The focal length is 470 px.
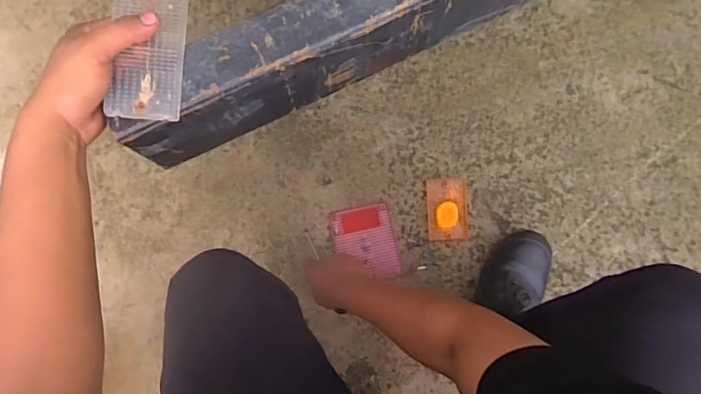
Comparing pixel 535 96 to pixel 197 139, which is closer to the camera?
pixel 197 139

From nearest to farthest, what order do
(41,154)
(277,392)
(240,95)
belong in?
1. (41,154)
2. (240,95)
3. (277,392)

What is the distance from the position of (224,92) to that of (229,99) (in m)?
0.017

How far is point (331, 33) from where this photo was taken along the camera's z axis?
0.439 metres

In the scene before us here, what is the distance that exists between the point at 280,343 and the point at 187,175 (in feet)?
1.557

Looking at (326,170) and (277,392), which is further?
(326,170)

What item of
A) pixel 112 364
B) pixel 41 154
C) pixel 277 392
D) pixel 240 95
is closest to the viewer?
pixel 41 154

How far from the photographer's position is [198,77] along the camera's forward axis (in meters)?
0.436

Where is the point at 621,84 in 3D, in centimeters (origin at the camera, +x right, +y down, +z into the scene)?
(53.8, -22.3, 94.1)

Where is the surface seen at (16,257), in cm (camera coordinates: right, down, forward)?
(-25.4, 4.6, 36.1)

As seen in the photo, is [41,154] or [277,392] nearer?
[41,154]

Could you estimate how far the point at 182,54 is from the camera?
0.433m

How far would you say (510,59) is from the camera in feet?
3.136

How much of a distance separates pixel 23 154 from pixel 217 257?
0.861 ft

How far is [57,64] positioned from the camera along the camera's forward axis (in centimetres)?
38.8

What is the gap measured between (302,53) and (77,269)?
0.881 feet

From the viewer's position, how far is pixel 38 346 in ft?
1.135

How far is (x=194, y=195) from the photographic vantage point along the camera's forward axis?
943 mm

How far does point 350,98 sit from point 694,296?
2.249 ft

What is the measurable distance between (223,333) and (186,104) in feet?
0.964

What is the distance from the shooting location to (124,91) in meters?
0.416

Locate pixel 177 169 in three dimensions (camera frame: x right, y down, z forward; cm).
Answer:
(-34.3, -5.5, 93.9)

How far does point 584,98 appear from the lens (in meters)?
0.940
